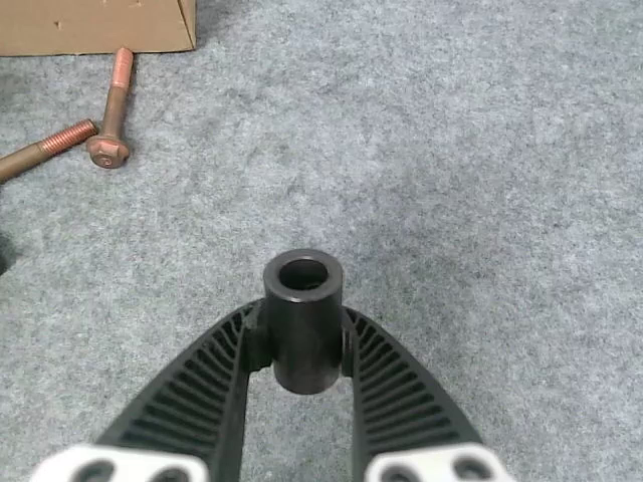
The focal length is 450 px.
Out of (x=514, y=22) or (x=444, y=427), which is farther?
(x=514, y=22)

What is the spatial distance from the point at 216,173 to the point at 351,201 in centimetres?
7.5

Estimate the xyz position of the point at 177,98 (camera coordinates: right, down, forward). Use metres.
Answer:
(-0.088, -0.082, 0.261)

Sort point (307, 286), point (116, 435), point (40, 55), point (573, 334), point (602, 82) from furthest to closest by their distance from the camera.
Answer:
point (602, 82) → point (40, 55) → point (573, 334) → point (307, 286) → point (116, 435)

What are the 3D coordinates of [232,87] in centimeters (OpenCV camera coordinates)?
(-5.8, -9.0, 26.6)

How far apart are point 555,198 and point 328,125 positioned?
0.135 m

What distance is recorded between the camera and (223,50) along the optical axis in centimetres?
27.4

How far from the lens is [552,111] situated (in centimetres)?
27.5

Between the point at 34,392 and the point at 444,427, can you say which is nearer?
the point at 444,427

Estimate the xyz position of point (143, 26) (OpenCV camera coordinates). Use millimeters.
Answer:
(-103, -117, 248)

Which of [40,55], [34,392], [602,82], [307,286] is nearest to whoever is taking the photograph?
[307,286]

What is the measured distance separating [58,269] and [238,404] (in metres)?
0.173

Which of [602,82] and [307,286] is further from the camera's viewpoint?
[602,82]

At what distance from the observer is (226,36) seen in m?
0.278

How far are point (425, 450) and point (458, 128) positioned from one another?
22.1 cm

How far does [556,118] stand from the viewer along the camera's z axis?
274 mm

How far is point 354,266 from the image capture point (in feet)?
0.774

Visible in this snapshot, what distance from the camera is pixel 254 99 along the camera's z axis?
26.4 centimetres

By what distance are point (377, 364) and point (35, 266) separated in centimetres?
19.8

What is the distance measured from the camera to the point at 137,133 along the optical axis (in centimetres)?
25.2

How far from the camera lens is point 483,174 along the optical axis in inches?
10.18

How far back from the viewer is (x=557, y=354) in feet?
0.749

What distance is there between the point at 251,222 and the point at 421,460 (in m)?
0.180
